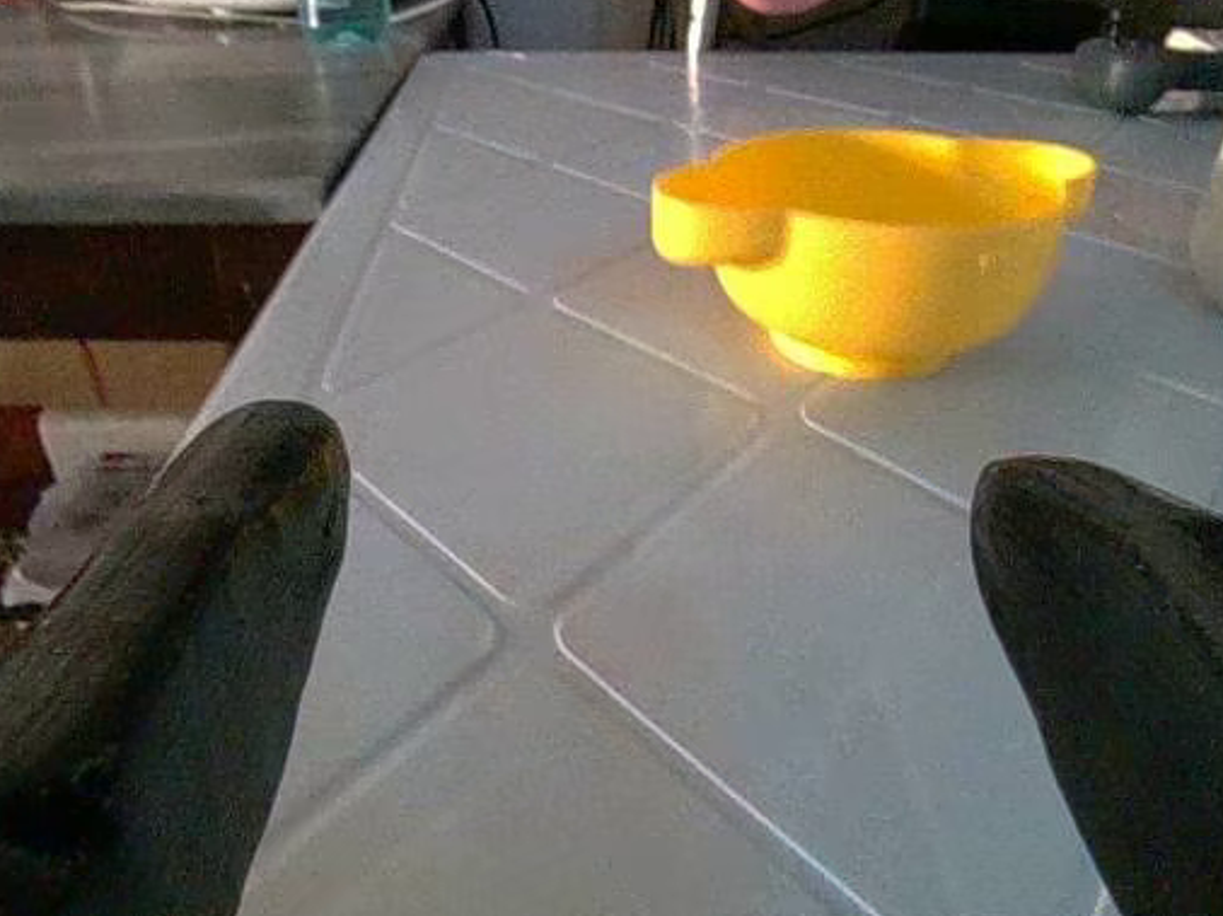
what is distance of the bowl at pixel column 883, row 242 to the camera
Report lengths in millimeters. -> ~249 mm
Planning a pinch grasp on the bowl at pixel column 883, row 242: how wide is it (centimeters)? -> ~10.9 cm
